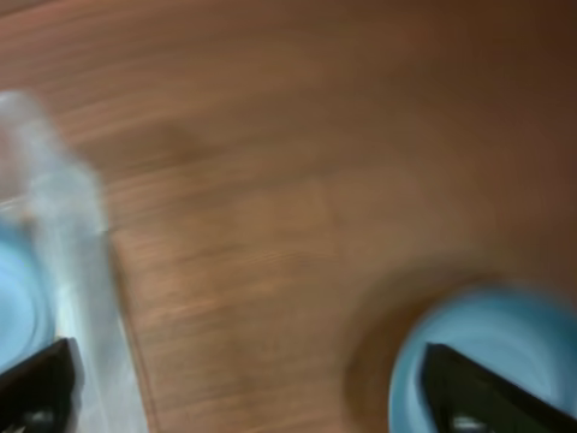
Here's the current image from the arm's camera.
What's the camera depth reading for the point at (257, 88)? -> 41.9 centimetres
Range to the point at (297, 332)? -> 37.9 centimetres
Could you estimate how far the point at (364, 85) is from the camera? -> 42.3 centimetres
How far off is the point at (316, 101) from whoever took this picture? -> 41.8 centimetres
